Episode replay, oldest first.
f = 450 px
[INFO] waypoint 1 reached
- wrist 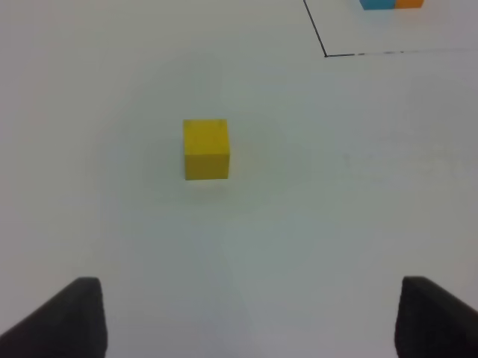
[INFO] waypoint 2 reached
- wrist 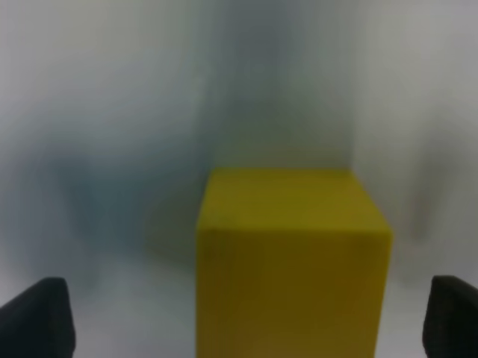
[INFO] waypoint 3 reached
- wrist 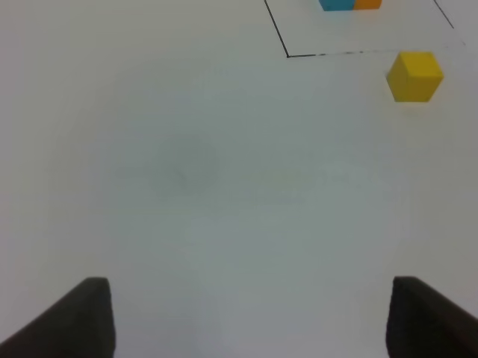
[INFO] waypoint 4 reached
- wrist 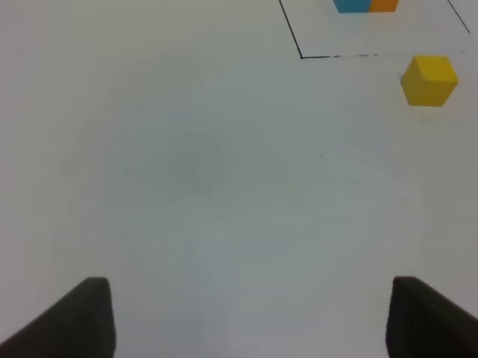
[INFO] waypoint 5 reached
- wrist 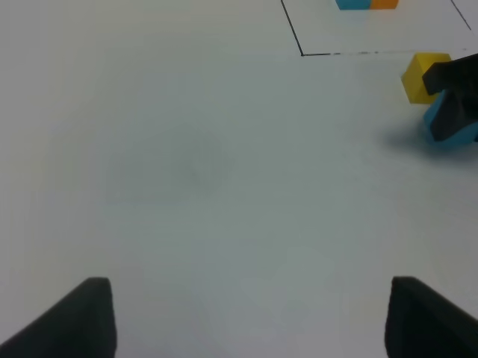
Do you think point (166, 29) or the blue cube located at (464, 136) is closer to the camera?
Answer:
The blue cube located at (464, 136) is nearer.
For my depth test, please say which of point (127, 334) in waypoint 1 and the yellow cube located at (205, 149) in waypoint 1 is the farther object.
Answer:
I think the yellow cube located at (205, 149) in waypoint 1.
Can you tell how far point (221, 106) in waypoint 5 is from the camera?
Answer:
Depth: 0.463 m.
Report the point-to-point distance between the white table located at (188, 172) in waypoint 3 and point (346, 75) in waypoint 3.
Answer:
~0.231 m
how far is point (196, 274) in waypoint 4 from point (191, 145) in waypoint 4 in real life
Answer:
That's roughly 0.132 m.
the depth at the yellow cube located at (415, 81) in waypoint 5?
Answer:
Looks like 0.495 m.
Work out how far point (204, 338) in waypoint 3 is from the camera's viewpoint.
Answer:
It's 0.328 m away.
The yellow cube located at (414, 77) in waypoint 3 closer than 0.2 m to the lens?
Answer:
no
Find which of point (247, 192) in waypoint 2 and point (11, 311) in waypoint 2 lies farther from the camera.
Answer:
Point (247, 192) in waypoint 2, by depth.
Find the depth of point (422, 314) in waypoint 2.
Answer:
0.154 m.
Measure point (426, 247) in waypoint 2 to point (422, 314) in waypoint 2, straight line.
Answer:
Roughly 0.025 m in a straight line.
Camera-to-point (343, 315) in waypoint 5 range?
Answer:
Point (343, 315) in waypoint 5 sits about 0.349 m away.
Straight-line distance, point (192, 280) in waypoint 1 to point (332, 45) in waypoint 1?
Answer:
Best guess: 0.334 m.
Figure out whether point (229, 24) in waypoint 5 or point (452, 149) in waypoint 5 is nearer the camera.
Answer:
That's point (452, 149) in waypoint 5.
